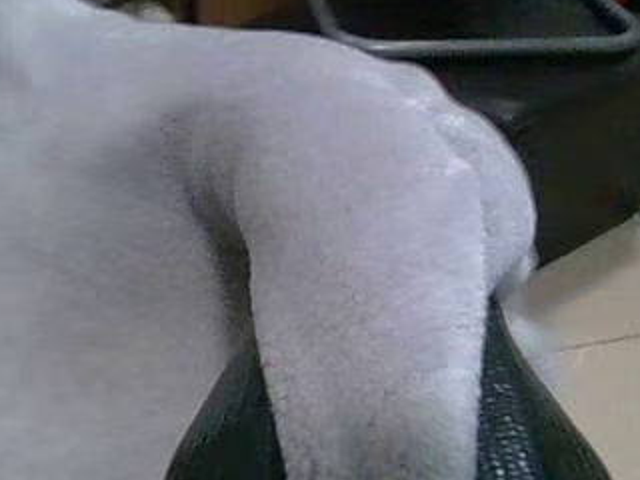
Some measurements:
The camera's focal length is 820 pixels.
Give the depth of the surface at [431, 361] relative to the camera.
About 63 millimeters
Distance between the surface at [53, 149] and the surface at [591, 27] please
About 1028 millimeters
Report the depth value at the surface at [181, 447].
About 69 millimeters
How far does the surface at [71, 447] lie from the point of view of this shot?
About 104 millimeters
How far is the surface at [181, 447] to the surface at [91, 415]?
About 41 millimeters
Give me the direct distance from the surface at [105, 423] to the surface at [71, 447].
About 5 millimeters
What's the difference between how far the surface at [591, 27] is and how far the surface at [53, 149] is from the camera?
About 920 millimeters
